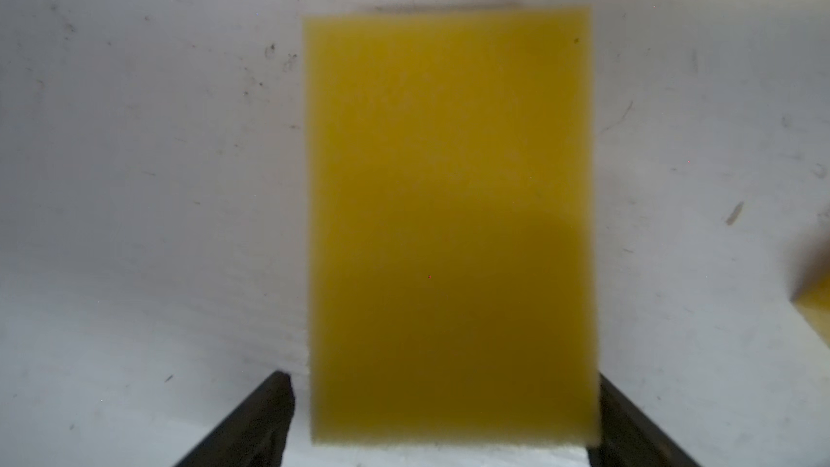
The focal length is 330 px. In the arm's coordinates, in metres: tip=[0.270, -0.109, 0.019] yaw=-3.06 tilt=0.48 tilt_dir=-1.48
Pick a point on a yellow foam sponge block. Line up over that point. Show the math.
Yellow foam sponge block: pixel (452, 324)
Where the gripper would land: (429, 388)
Gap right in the image: about 0.006 m
Gap up in the image: about 0.022 m
Image right, in the arm's axes = (cos(yaw), sin(yaw)) = (cos(-3.06), sin(-3.06)) = (-0.997, -0.082)
Image up, in the arm's axes = (-sin(yaw), cos(yaw)) = (0.082, -0.997)
Move = gap right * image right + gap up * image up = 0.006 * (-0.997, -0.082) + 0.022 * (0.082, -0.997) = (-0.004, -0.022) m
New position = tip + move = (0.270, -0.109) + (-0.004, -0.022) = (0.266, -0.131) m
Length of the move = sqrt((-0.004)^2 + (-0.022)^2) = 0.022 m
Lined up already (within 0.02 m)? 0.022 >= 0.02, so no
